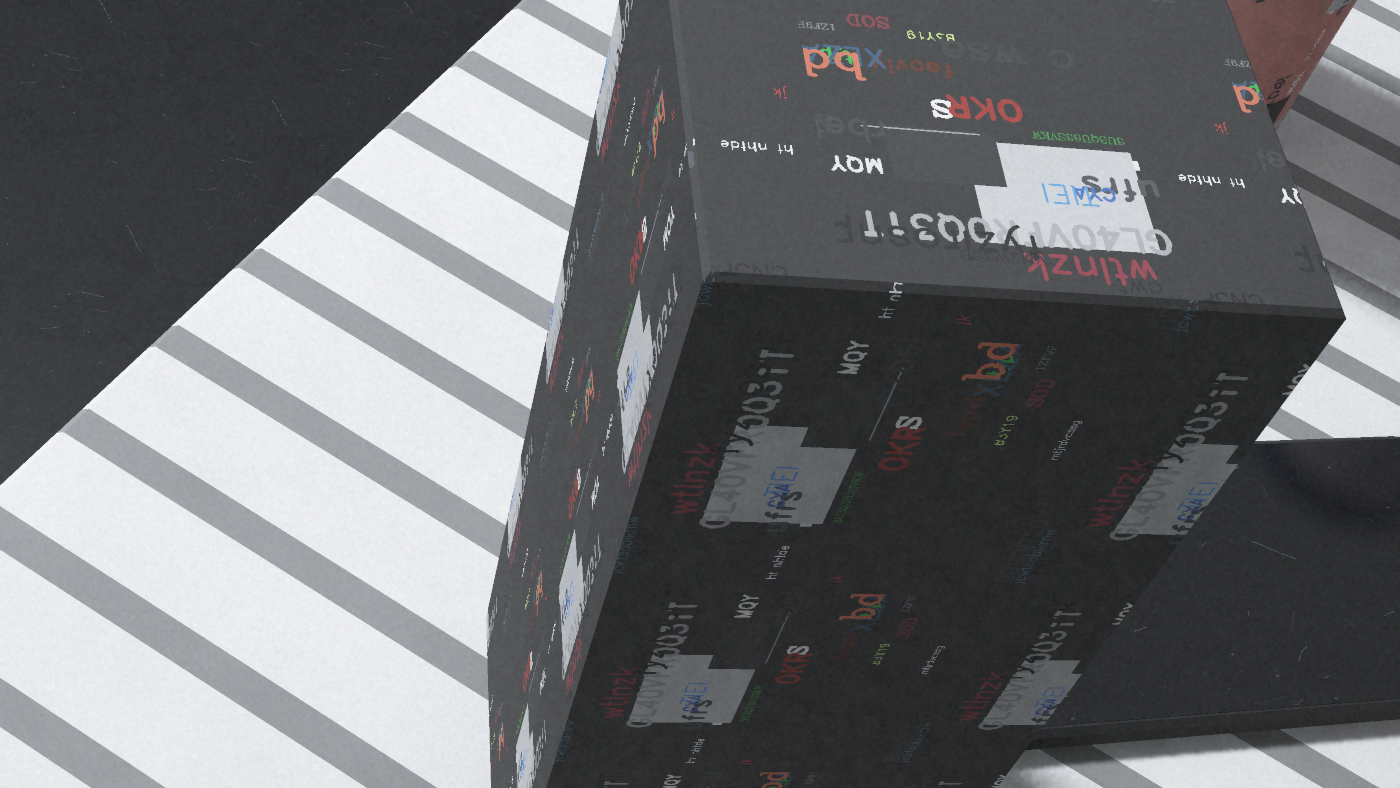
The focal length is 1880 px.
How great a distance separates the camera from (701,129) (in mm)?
211

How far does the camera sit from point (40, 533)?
0.385 metres

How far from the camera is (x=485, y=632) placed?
39.1 cm

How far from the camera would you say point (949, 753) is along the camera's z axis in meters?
0.299

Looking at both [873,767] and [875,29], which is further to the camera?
[873,767]

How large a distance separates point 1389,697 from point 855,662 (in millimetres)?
198

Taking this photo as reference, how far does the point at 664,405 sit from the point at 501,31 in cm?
30.5

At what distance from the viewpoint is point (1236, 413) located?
8.97 inches

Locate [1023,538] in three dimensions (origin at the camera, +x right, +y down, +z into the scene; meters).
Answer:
(0.042, 0.019, 0.247)

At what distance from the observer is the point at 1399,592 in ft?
1.429

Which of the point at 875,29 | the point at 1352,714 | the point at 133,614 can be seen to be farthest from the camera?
the point at 1352,714

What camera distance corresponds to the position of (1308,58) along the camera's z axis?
492mm

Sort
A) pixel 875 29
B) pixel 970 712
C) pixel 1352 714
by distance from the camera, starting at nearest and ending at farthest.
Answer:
pixel 875 29 < pixel 970 712 < pixel 1352 714

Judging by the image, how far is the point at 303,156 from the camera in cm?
172.2

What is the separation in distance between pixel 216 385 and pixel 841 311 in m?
0.243

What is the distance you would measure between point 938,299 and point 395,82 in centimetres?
165.4

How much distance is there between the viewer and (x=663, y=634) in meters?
0.259

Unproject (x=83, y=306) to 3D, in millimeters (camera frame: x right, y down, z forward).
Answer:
(-516, -73, 1574)

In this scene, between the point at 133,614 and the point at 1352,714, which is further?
the point at 1352,714

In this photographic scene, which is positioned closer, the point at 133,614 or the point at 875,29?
the point at 875,29

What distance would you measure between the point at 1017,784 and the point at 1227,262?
0.672 feet

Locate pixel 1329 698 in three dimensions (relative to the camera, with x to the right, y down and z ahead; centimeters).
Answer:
(13.8, 6.7, 41.4)

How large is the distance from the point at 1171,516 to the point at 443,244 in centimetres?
24.6
